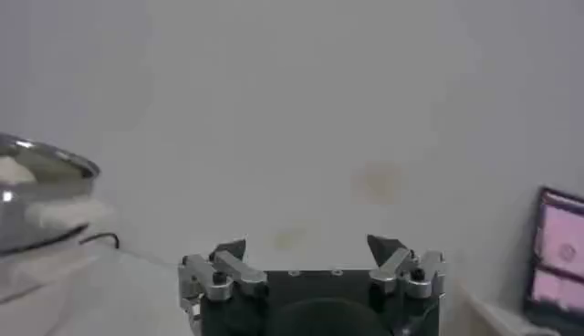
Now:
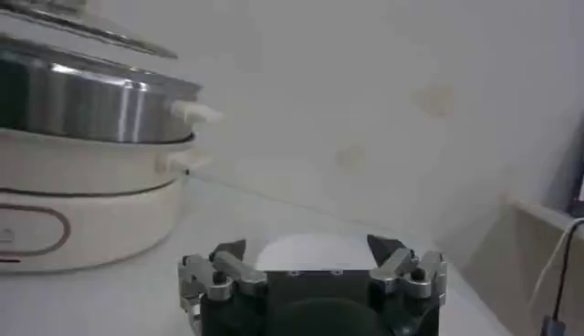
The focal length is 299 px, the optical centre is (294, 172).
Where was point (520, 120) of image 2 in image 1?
[467, 206]
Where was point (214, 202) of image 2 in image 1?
[131, 287]
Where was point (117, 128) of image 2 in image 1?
out of view
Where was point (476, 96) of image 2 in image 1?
[420, 180]
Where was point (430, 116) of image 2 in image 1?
[373, 199]
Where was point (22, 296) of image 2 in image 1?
out of view
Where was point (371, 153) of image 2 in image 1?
[312, 235]
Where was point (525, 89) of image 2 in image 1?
[469, 175]
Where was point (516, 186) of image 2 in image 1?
[467, 277]
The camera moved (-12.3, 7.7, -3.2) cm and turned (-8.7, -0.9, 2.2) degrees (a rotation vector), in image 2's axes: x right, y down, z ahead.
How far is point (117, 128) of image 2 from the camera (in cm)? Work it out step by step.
Same point in image 1: out of view, so can't triangulate
Depth by eye: about 29.2 cm
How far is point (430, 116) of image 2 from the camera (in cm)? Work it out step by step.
Same point in image 1: (373, 199)
Lens distortion: small
Without the rotation = (373, 199) rotated by (8.7, 0.9, -2.2) degrees = (378, 150)
Shift in x = 378 - 430 = -52 px
Pixels from centre = 378 - 294 = 84 px
Depth = (focal length * move right - pixels from centre * move ahead) / shift = (299 * (-12.3) - 84 * (-3.2)) / (-52) = (-3677.7 - (-268.8)) / (-52) = -3408.9 / (-52) = 65.6 cm
